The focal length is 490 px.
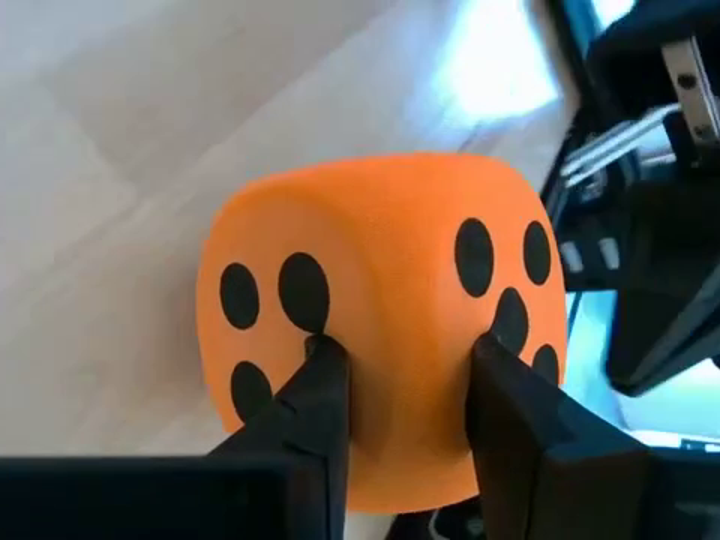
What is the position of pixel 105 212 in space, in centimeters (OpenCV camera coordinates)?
(-8.2, -1.9, 15.3)

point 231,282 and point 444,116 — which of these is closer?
point 231,282

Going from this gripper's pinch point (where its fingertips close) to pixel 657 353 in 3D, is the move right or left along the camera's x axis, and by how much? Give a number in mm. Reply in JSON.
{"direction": "right", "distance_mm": 106}

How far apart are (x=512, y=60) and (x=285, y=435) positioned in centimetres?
42.1

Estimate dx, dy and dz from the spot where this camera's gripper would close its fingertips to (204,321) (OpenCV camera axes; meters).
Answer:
(-0.049, -0.006, 0.022)

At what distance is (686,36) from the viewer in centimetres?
15.9

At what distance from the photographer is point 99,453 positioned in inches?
5.76

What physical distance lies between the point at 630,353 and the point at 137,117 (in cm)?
20.2

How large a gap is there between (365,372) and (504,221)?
48 mm

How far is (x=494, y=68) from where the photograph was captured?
38.3 centimetres

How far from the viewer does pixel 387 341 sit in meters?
0.087

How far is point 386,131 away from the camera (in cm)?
27.1

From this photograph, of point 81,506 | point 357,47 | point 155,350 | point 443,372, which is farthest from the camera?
point 357,47

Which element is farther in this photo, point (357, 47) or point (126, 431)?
point (357, 47)

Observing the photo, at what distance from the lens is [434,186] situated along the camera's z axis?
9.7 centimetres

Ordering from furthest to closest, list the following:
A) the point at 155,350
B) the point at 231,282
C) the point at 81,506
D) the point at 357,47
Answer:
the point at 357,47 > the point at 155,350 > the point at 231,282 > the point at 81,506

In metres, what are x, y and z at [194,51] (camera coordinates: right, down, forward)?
(-0.063, -0.083, 0.183)

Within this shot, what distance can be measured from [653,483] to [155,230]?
0.522 ft

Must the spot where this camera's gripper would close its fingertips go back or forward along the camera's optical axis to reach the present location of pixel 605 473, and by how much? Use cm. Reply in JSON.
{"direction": "back", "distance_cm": 6.0}

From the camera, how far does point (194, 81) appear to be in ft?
0.598

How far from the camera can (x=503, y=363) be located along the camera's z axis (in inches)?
3.55

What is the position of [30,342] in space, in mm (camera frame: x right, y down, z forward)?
(-94, 21, 134)

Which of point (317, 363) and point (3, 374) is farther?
point (3, 374)

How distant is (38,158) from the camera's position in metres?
0.140

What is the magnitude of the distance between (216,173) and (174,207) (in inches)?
0.92

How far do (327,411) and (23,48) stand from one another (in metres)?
0.145

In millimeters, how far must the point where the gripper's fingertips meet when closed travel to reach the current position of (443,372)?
23
